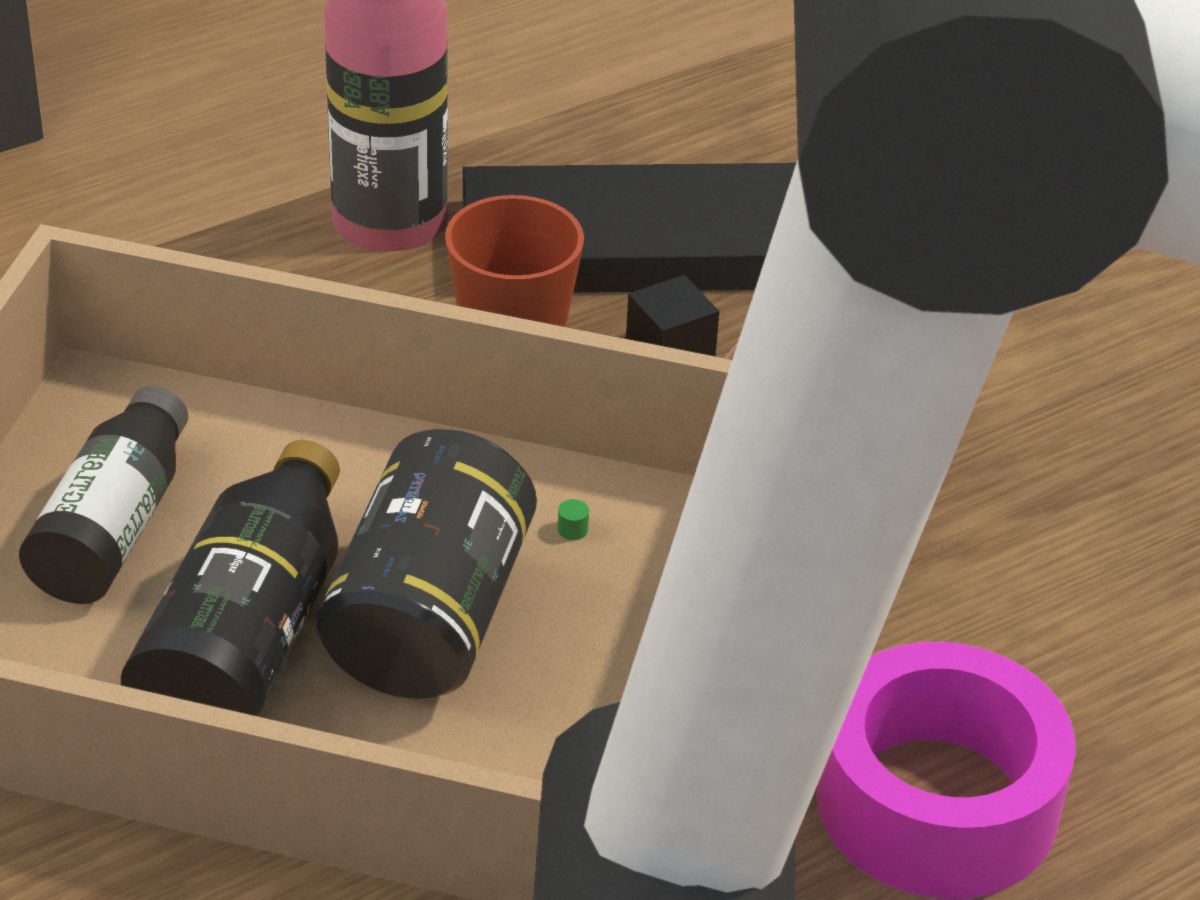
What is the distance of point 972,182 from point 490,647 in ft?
2.01

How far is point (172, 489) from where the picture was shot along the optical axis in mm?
1304

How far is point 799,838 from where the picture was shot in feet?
3.79

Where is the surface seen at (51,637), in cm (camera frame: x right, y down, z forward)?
(-25.9, 8.8, 122.5)

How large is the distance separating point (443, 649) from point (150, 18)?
1765 mm

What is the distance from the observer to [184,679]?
1147 millimetres

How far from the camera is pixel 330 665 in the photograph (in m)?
1.22

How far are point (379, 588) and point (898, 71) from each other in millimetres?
567

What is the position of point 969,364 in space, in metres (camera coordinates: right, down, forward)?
(0.103, -0.024, 0.726)

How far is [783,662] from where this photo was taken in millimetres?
797

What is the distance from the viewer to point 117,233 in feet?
8.22

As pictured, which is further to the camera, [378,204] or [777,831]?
[378,204]

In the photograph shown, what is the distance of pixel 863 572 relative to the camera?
77.5 cm

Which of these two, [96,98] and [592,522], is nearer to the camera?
[592,522]

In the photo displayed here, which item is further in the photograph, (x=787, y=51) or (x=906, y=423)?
(x=787, y=51)

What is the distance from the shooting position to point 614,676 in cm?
122.0

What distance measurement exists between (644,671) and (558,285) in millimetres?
518

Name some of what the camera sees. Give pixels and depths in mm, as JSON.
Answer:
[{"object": "block", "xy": [673, 317], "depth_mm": 1370}, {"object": "cap", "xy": [573, 519], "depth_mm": 1278}]
